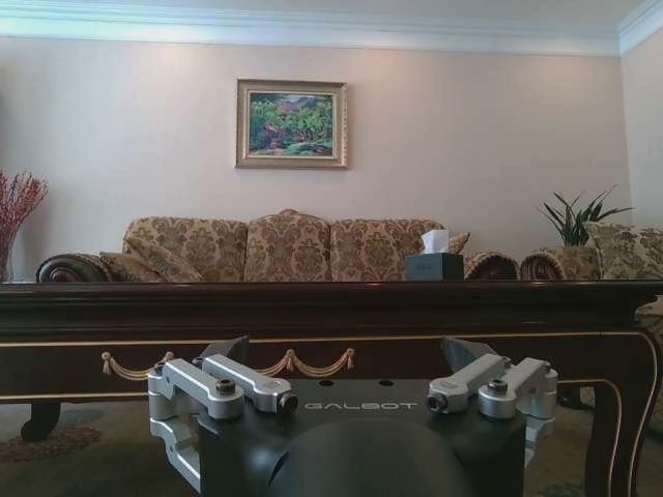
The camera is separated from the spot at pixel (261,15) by 2.94 meters.
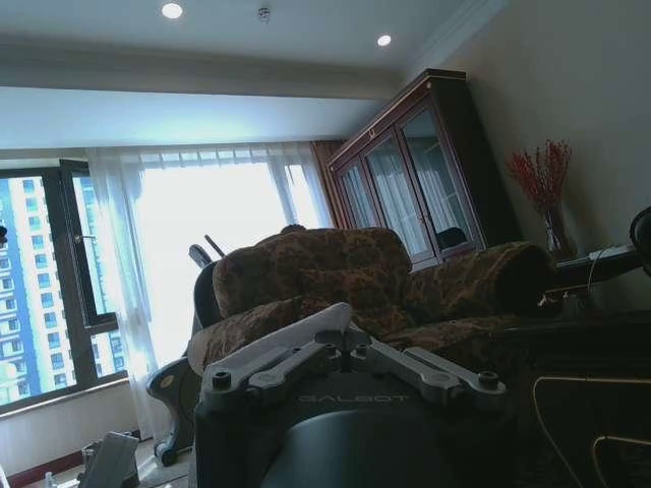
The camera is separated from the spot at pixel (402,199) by 3.40 meters.
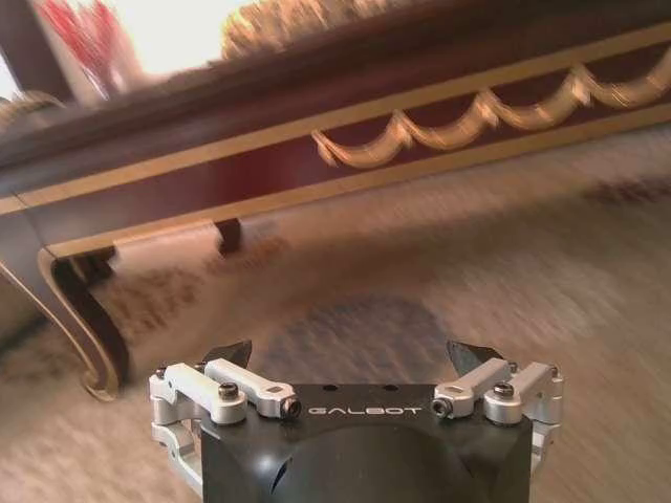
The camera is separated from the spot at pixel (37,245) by 0.68 meters.
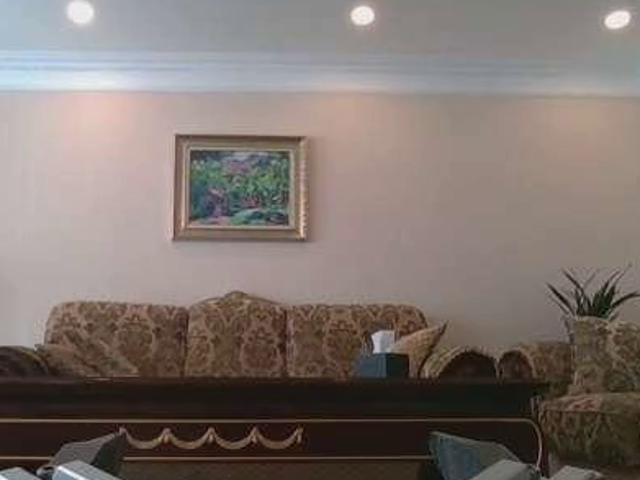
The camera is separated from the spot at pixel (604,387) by 2.37 meters.
